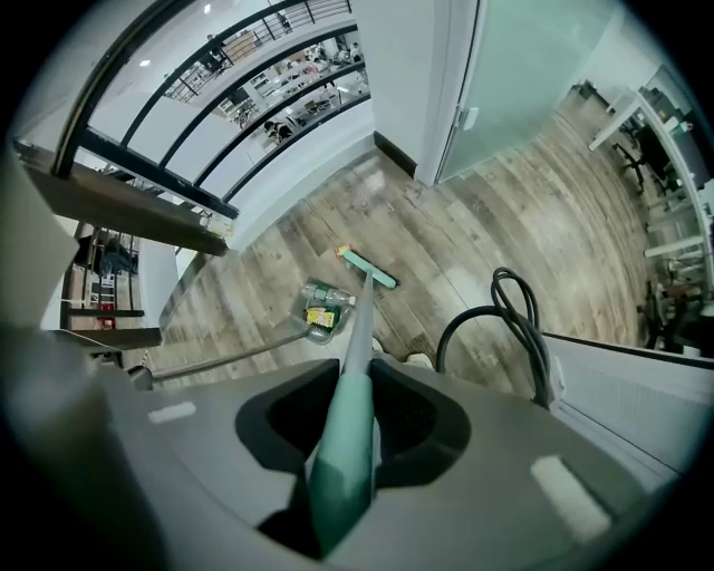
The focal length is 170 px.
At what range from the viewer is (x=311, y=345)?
2.398ft

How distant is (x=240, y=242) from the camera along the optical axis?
807mm

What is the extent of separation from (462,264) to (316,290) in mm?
631

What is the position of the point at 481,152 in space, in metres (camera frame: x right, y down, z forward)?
(0.572, -0.595, 0.559)

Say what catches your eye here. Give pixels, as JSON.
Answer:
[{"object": "black cable", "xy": [515, 326]}]

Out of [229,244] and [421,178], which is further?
[229,244]

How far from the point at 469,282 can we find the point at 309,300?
696 millimetres

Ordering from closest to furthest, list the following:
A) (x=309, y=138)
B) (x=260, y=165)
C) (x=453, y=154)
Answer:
(x=453, y=154) < (x=260, y=165) < (x=309, y=138)

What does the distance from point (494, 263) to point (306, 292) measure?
841 millimetres

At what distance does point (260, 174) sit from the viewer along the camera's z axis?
30.69 inches

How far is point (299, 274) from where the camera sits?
773mm

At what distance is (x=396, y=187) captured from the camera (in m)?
0.727

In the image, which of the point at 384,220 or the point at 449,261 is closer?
the point at 449,261

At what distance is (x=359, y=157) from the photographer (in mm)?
779

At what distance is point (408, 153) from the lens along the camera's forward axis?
615 millimetres

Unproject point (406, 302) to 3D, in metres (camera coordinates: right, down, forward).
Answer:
(0.202, 0.088, 0.671)

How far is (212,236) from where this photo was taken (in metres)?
0.727

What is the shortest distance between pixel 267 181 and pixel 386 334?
96.6 centimetres
